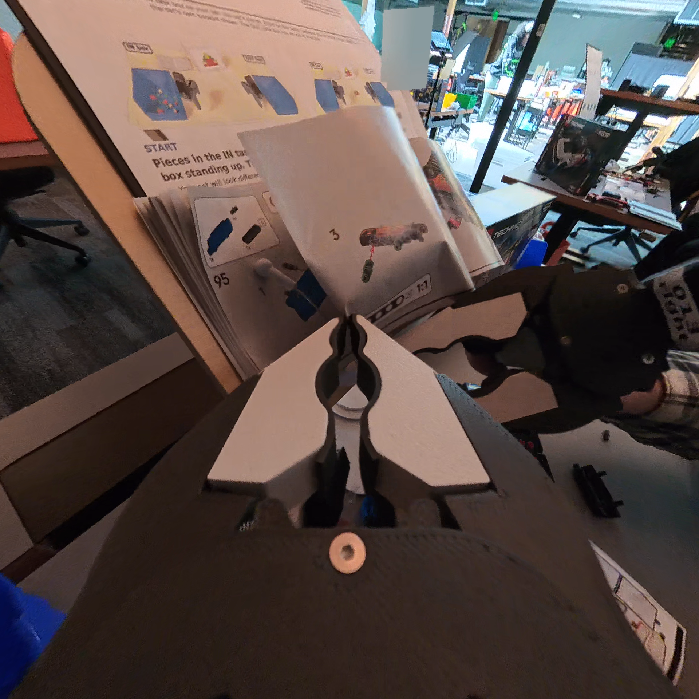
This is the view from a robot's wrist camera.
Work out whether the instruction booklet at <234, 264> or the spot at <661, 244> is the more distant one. The spot at <661, 244>
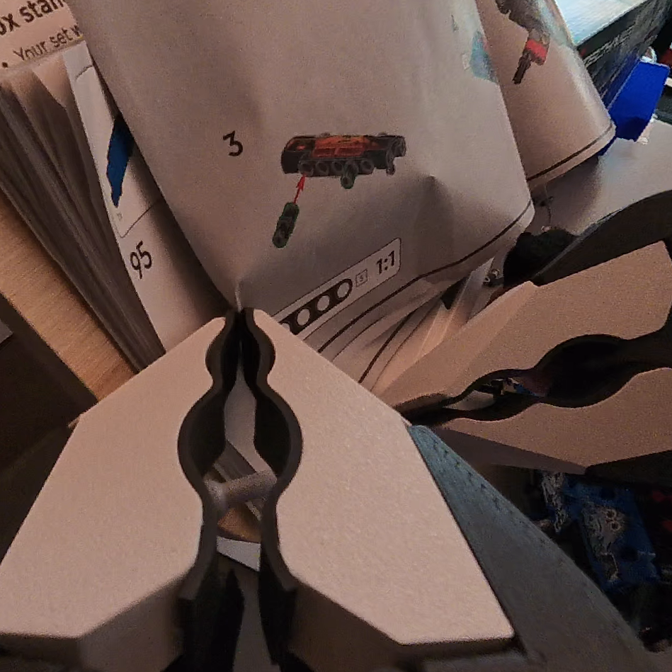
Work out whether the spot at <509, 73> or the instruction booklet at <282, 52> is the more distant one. The spot at <509, 73>
